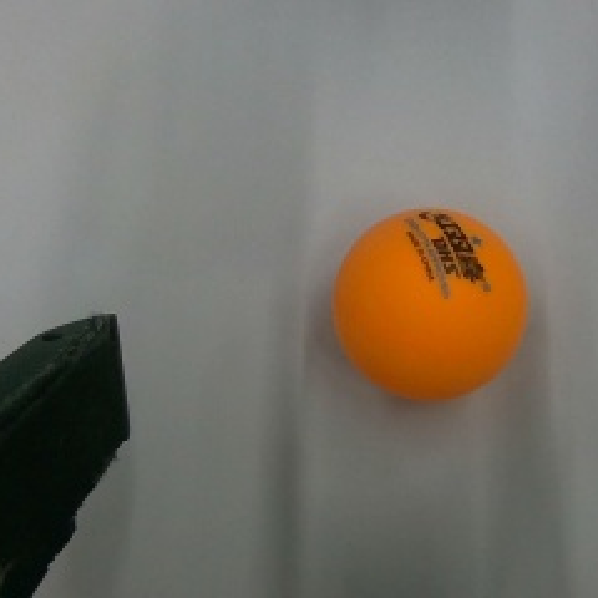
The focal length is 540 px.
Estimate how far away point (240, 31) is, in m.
0.16
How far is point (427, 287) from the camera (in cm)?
9.7
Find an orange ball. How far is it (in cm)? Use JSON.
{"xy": [432, 295], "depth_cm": 9.6}
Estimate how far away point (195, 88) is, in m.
0.16
